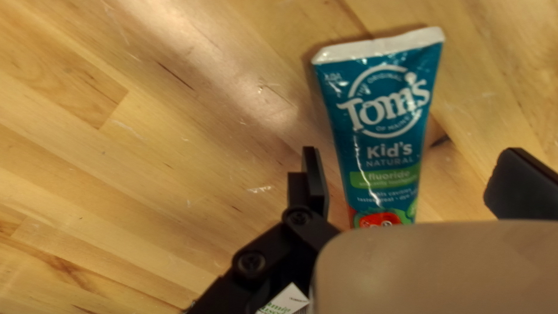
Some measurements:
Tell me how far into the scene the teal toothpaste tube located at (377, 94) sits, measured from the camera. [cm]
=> 14.0
